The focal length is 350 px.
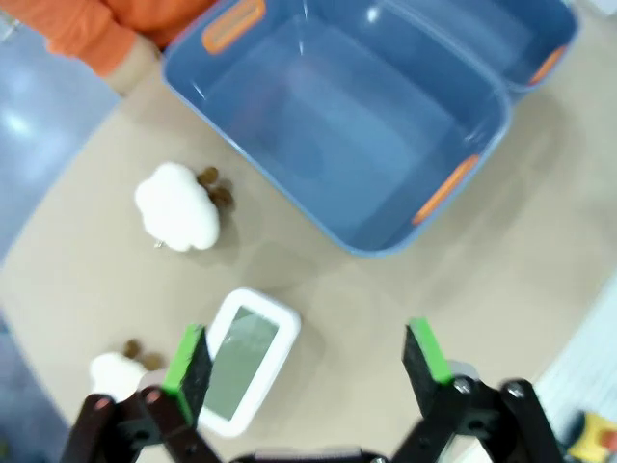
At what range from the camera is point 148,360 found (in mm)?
343

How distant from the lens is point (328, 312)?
0.34 meters

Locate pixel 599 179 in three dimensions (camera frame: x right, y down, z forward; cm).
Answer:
(36.4, -7.1, 32.5)

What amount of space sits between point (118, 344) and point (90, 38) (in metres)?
0.38

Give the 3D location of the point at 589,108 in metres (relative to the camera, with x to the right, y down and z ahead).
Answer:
(0.377, -0.172, 0.336)

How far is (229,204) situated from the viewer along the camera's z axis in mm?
360

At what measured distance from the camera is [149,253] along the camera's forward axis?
0.36 metres

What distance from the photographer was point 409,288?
1.094 feet

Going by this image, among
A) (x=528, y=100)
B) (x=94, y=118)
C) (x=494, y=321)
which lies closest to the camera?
(x=494, y=321)

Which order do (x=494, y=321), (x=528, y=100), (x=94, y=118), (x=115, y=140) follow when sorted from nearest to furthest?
(x=494, y=321) < (x=528, y=100) < (x=115, y=140) < (x=94, y=118)

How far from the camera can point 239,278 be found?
34.9 centimetres

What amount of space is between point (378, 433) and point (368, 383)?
5.8cm

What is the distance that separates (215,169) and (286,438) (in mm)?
290

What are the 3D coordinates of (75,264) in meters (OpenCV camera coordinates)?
(-0.291, 0.035, 0.370)

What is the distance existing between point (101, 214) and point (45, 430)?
5.178 feet

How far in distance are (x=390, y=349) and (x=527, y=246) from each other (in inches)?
7.29

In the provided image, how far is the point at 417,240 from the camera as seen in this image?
0.34 m

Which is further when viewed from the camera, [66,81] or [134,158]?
[66,81]

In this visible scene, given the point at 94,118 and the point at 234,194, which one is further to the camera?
the point at 94,118

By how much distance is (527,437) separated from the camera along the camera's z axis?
0.225ft

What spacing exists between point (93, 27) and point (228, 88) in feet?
0.68

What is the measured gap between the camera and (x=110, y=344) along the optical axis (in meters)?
0.35
